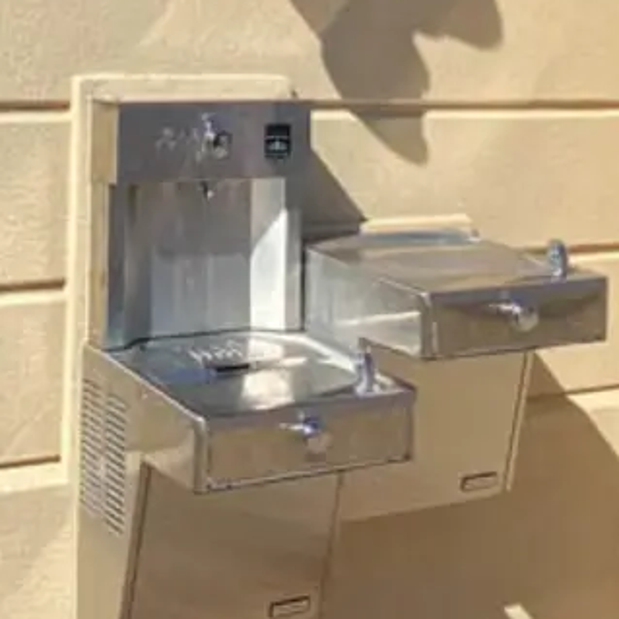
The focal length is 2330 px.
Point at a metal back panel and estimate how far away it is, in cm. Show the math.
Position in the image: (202, 220)
Endpoints: (160, 336), (247, 103)
Span in pixels = sqrt((247 - 160)^2 + (336 - 103)^2) = 249 px
Real span ≈ 46.7 cm
Depth = focal length * real span / span in pixels = 2330 * 46.7 / 249 = 437.0 cm
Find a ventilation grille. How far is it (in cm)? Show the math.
Position in the image: (103, 456)
Endpoints: (96, 383), (111, 530)
Span in pixels = sqrt((111 - 96)^2 + (530 - 383)^2) = 148 px
Real span ≈ 27.1 cm
Depth = focal length * real span / span in pixels = 2330 * 27.1 / 148 = 426.6 cm
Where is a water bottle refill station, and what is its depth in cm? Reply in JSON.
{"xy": [264, 371], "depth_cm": 422.2}
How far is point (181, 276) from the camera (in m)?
4.421
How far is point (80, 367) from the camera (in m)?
4.348
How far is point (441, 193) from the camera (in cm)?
478.5
